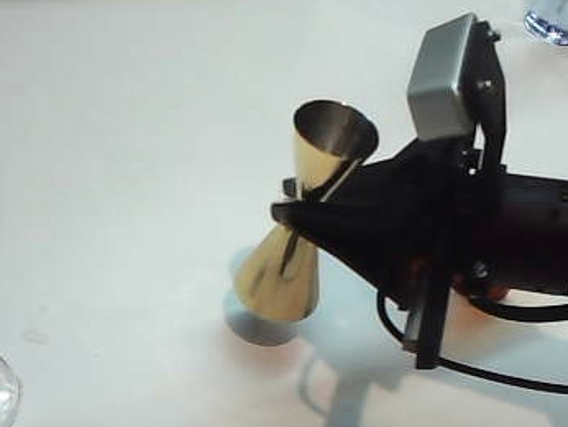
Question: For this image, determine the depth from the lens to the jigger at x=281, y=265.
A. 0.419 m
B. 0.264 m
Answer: A

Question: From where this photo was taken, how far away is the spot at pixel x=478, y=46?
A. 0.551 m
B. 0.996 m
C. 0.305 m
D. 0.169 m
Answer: C

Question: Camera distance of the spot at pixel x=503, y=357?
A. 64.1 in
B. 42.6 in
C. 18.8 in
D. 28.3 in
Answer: C

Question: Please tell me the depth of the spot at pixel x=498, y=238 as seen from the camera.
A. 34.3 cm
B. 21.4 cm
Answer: A

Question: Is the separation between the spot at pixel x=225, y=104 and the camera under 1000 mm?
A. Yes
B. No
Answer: A

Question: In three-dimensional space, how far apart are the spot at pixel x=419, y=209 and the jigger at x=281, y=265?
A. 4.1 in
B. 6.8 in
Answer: A

